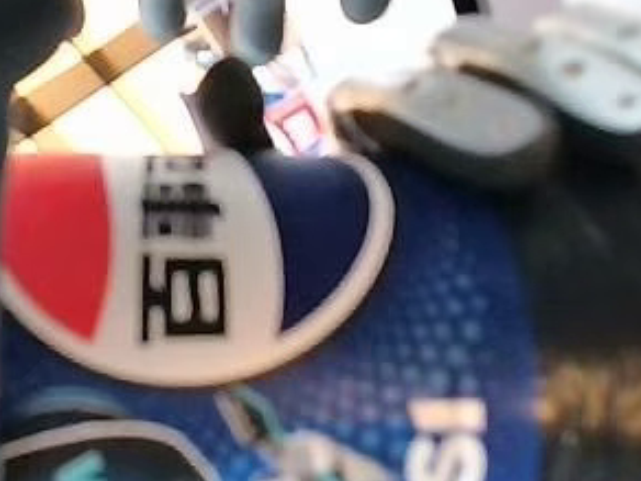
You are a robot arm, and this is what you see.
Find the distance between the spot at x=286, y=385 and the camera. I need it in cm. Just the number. 8.9
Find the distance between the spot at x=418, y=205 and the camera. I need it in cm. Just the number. 10.2
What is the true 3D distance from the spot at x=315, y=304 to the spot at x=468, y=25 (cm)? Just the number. 7.3
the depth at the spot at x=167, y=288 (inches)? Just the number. 3.5
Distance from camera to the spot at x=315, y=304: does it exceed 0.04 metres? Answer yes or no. Yes.
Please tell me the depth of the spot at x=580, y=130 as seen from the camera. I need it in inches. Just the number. 4.5
